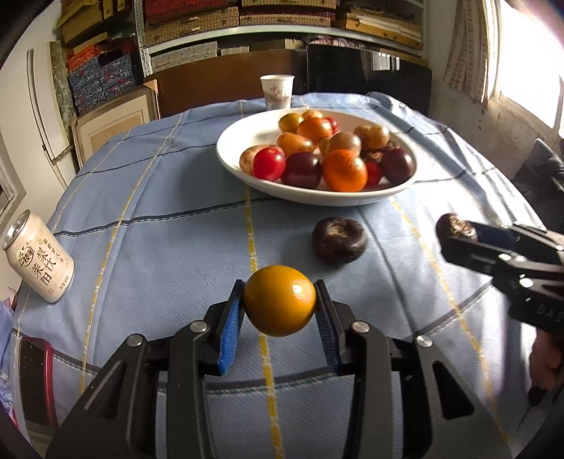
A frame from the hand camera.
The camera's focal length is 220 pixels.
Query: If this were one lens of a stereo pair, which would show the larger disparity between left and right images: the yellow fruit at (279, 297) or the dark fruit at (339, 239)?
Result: The yellow fruit
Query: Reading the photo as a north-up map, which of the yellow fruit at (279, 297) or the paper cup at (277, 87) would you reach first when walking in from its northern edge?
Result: The paper cup
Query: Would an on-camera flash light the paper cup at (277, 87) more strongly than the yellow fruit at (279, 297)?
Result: No
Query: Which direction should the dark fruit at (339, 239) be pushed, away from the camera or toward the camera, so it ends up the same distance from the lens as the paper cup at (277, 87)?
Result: Away from the camera
